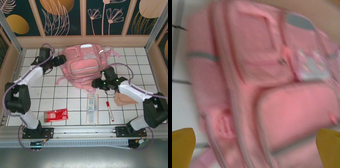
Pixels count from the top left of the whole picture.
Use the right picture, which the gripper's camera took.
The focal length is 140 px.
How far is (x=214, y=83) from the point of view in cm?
21.3

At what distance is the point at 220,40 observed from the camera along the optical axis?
22.2cm

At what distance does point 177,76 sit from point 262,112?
14.8cm

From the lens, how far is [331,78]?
35.2cm

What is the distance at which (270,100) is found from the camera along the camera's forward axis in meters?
0.221

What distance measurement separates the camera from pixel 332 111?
305 millimetres

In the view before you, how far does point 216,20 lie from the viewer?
22.8 cm

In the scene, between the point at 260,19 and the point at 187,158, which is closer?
the point at 187,158

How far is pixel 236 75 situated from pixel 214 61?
4.4 cm

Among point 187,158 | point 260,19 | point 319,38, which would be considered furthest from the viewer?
point 319,38

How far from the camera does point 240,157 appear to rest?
201 millimetres

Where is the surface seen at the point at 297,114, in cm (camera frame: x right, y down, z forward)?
(7.2, 5.4, 24.3)

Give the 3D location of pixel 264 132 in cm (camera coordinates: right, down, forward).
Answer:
(1.3, 7.0, 19.9)

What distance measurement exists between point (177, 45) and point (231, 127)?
0.165 meters

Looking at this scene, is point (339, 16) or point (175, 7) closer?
point (175, 7)

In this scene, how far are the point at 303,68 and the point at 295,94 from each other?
74 mm

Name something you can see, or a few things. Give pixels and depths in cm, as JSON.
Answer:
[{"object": "blurred student bag", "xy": [275, 91], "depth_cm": 23.2}]

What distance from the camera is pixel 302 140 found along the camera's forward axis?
229 mm
